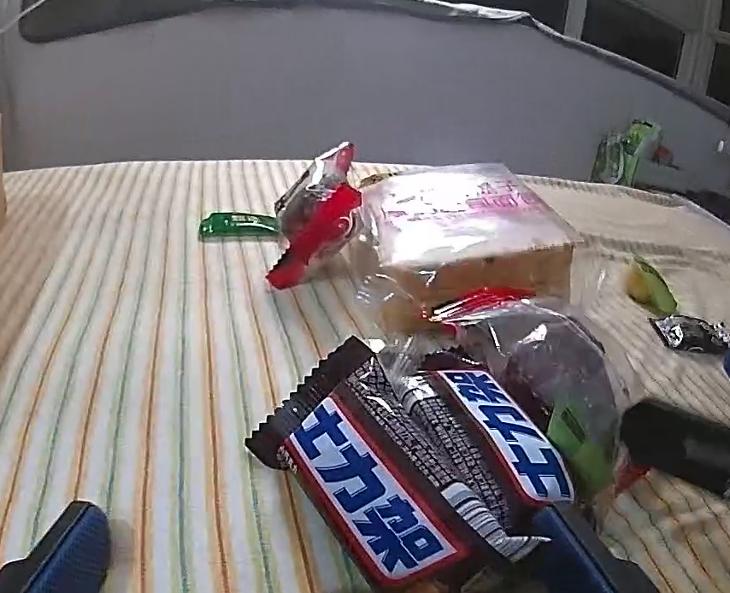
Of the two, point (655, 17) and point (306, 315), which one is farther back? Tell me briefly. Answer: Probably point (655, 17).
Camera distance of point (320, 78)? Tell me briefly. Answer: Maybe 769 millimeters.
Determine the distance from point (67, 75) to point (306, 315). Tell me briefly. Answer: Just about 686 millimeters.
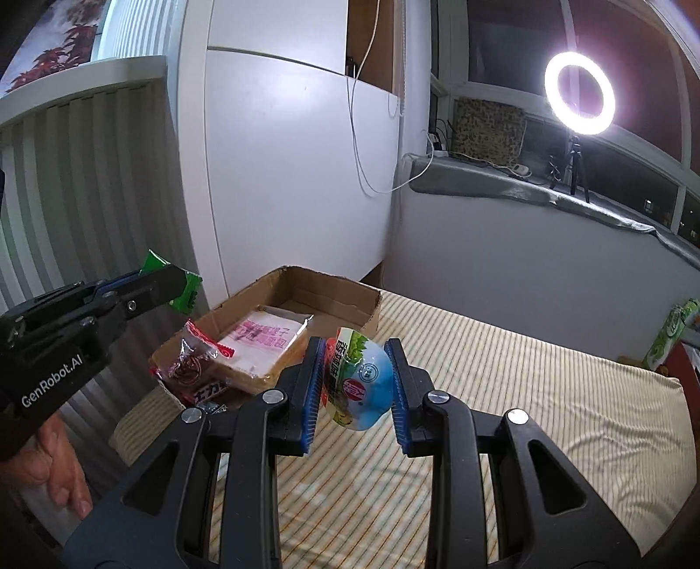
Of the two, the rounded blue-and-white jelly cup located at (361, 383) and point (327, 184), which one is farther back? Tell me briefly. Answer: Probably point (327, 184).
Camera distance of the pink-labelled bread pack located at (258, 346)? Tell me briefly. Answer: Maybe 257 millimeters.
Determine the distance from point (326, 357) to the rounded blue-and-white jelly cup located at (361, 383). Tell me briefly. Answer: Just about 22 millimeters.
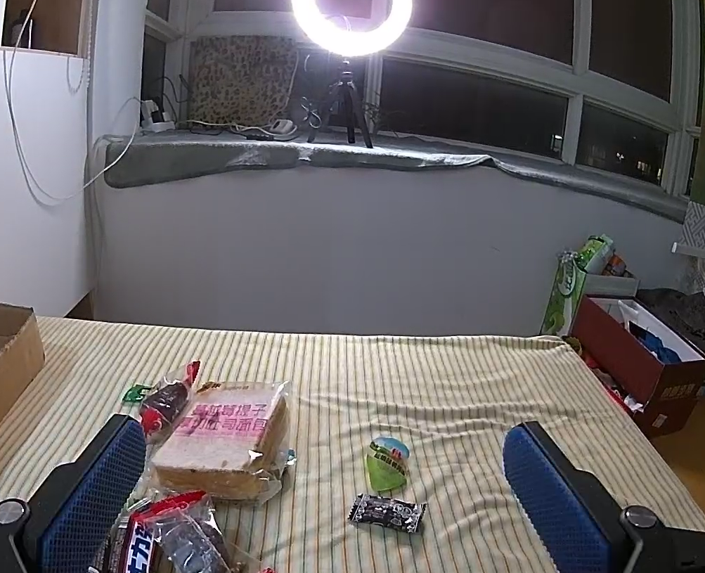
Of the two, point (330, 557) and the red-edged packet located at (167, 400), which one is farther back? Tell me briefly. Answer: Probably the red-edged packet located at (167, 400).
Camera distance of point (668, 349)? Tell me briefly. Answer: Maybe 751 millimeters.
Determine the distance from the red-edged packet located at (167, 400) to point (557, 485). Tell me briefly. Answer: Just about 312 millimeters.
